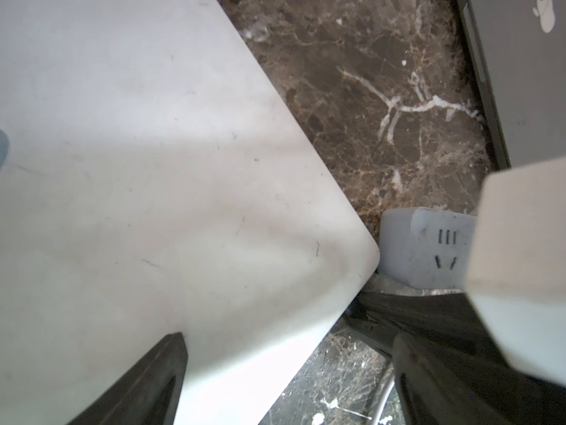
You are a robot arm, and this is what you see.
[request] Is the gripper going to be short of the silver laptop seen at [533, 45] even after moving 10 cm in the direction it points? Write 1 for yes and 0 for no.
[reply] 1
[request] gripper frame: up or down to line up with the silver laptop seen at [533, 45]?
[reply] up
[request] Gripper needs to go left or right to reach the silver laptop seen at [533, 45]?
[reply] right
